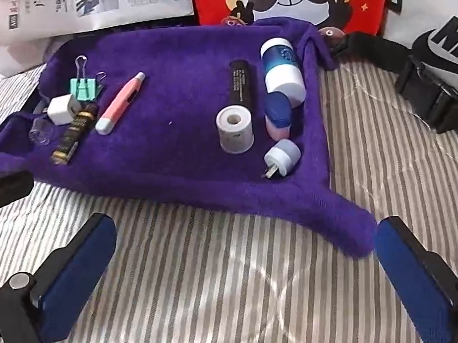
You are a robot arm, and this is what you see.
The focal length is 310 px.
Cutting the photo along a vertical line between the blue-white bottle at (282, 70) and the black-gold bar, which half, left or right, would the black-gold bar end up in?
left
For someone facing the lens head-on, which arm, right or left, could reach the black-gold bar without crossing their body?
right
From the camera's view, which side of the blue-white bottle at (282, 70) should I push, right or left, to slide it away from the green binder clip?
left
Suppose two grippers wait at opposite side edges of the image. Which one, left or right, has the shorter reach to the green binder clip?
left
